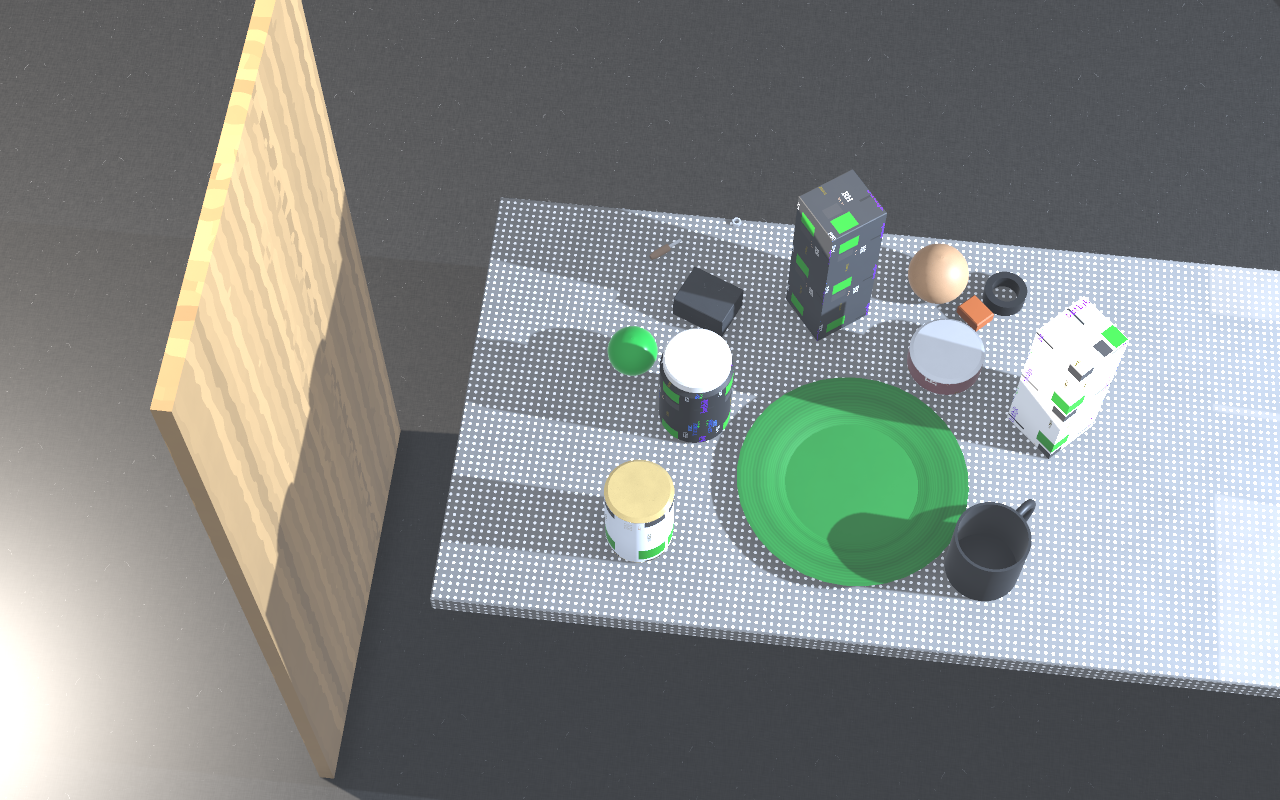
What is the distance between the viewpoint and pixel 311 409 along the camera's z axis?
238.4 centimetres

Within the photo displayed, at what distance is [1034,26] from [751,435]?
1.429 m

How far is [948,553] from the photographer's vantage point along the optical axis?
2.149 metres

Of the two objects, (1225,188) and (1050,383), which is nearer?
(1050,383)

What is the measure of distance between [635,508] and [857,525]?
26.7 cm

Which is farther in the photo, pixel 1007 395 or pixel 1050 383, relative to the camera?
pixel 1007 395

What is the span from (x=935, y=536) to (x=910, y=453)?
0.352 feet

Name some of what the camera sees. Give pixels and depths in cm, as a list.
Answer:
- plate (852, 481): 222.1 cm

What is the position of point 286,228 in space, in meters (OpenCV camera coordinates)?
(-0.383, -0.186, 2.170)

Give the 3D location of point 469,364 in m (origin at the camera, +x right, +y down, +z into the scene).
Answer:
(-0.261, -0.054, 3.070)

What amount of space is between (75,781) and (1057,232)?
5.565 ft

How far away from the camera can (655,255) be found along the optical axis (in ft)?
7.727

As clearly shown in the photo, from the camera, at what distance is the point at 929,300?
2.303 m

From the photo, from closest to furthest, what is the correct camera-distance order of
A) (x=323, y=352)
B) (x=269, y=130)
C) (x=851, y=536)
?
(x=269, y=130) < (x=851, y=536) < (x=323, y=352)

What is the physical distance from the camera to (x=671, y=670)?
2.836m

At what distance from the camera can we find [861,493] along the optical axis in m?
2.214

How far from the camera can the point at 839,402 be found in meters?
2.259

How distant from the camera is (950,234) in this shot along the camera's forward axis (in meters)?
3.181
